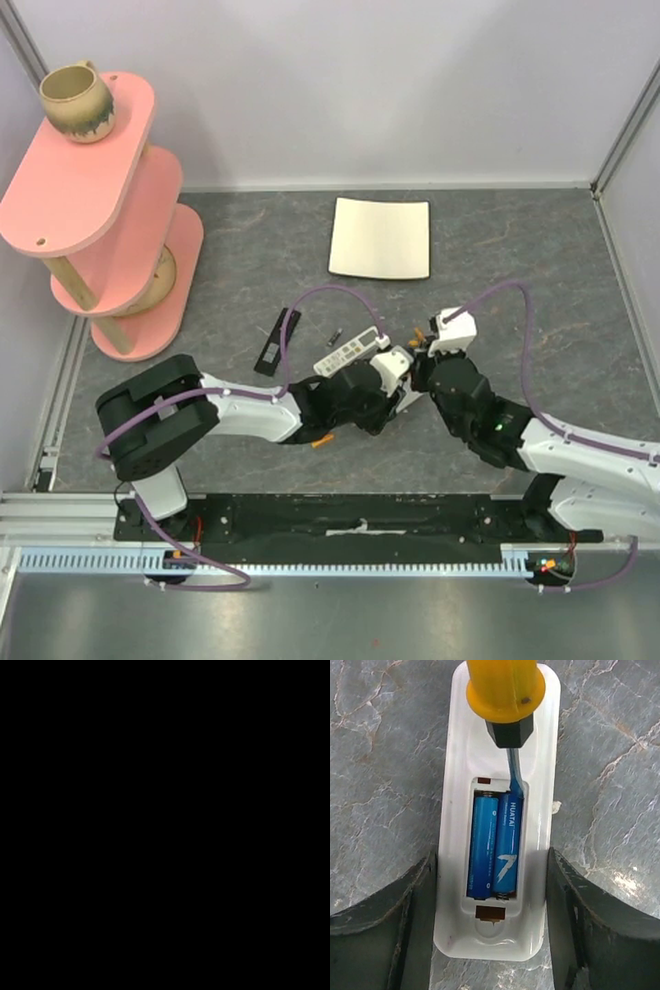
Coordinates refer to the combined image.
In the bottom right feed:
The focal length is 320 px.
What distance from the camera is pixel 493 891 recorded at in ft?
0.445

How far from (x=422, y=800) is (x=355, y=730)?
45 millimetres

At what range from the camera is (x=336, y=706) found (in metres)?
0.149

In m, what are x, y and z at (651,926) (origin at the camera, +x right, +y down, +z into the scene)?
(0.032, 0.021, 0.066)

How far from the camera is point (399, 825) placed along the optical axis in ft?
0.499

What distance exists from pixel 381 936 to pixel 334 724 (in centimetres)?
12.0

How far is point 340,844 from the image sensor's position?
15.0cm

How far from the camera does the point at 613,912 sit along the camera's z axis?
0.264 feet

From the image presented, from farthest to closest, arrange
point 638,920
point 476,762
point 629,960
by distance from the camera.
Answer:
point 476,762
point 638,920
point 629,960

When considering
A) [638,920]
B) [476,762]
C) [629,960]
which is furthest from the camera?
[476,762]

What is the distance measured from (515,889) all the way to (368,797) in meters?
0.080

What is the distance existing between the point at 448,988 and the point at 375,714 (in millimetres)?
135

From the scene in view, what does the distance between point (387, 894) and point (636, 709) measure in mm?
146

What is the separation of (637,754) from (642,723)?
1.6 cm

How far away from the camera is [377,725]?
0.495 ft

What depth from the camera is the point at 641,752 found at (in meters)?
0.162

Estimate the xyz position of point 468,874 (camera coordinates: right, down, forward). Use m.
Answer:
(-0.011, 0.021, 0.136)

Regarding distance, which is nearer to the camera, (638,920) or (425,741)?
(638,920)

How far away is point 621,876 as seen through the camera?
0.529 ft

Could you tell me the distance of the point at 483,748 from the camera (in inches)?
5.26

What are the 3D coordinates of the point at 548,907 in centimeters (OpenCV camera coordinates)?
(2.1, 3.2, 12.6)

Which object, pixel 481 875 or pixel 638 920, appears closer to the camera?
pixel 638 920
